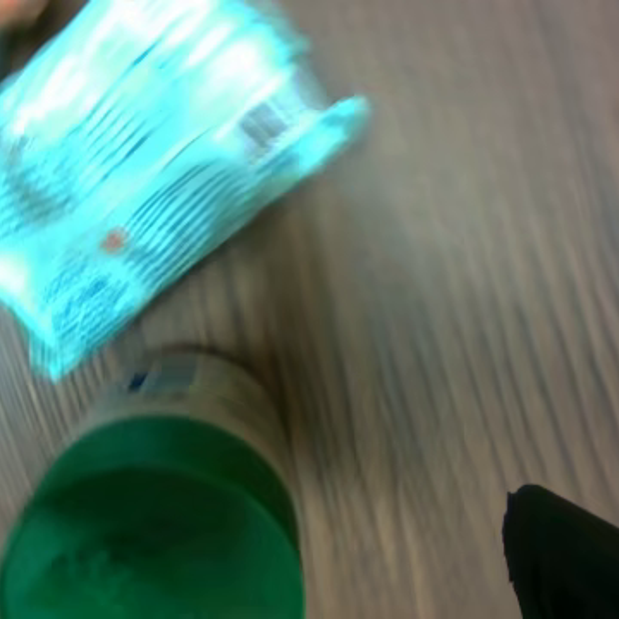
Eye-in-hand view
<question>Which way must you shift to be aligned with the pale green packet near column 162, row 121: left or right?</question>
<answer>Left</answer>
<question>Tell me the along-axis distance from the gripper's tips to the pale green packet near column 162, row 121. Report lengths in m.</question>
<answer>0.095 m</answer>
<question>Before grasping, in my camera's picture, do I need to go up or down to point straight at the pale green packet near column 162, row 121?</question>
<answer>Up</answer>
